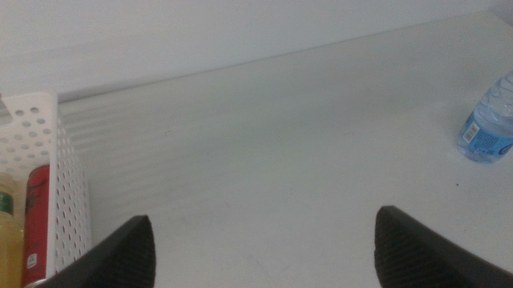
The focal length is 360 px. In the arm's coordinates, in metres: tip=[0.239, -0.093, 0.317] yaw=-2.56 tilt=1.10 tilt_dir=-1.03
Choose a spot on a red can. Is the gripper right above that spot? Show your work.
Red can: pixel (36, 212)
Where the gripper would land: below the picture
Offset right in the picture ~ -0.229 m
Offset up in the picture ~ 0.156 m
Picture right, in the arm's axes = (cos(yaw), sin(yaw)) = (cos(-2.56), sin(-2.56)) = (-0.836, -0.549)
Picture up, in the arm's axes = (-sin(yaw), cos(yaw)) = (0.549, -0.836)
Move = offset right * picture right + offset up * picture up = -0.229 * (-0.836, -0.549) + 0.156 * (0.549, -0.836) = (0.277, -0.005) m
Goal = tip + move = (0.239, -0.093) + (0.277, -0.005) = (0.516, -0.098) m
Distance to move = sqrt(0.277**2 + (-0.005)**2) = 0.277 m
Lined up (within 0.02 m)? 0.277 >= 0.02, so no
